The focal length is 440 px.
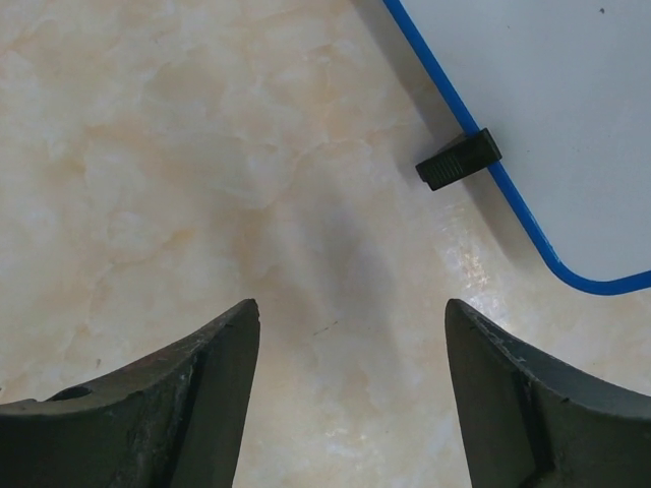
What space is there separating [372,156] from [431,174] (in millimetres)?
34

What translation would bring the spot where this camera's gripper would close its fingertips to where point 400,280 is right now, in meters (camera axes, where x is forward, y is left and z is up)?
(0.052, -0.025, 0.005)

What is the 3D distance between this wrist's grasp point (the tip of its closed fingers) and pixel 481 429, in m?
0.060

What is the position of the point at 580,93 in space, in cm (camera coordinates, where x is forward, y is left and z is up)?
(13.5, -8.2, 4.9)

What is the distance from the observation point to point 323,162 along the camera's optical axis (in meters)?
0.201

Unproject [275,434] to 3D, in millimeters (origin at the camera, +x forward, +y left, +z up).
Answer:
(206, 23, -89)

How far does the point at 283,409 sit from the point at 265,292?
5.5 centimetres

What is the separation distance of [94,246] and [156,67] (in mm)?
85

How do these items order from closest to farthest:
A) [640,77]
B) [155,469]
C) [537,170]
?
1. [155,469]
2. [640,77]
3. [537,170]

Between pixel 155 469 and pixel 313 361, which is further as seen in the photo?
pixel 313 361

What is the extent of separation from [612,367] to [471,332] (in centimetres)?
13.6

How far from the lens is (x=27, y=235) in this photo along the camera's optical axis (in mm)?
209

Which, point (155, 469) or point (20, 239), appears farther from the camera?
point (20, 239)

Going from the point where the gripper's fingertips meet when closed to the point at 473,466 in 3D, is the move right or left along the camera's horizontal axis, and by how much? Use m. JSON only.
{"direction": "right", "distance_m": 0.028}

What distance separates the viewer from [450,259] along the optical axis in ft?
0.652

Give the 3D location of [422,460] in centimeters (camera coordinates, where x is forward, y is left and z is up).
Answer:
(20.2, -4.6, -10.2)

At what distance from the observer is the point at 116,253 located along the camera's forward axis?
207 millimetres

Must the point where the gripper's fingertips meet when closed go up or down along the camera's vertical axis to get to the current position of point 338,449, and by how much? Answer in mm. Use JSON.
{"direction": "down", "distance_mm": 75}

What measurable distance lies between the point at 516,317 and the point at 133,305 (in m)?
0.176

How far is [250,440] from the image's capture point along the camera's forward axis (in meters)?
0.206

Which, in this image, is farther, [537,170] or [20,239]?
[20,239]

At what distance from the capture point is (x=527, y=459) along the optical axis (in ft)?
0.232

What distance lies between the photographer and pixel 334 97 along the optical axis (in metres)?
0.200

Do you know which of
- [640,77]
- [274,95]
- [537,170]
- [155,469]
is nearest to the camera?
[155,469]

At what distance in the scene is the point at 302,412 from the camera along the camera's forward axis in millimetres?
205

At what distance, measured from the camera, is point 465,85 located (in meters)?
0.160

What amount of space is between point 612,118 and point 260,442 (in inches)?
7.65
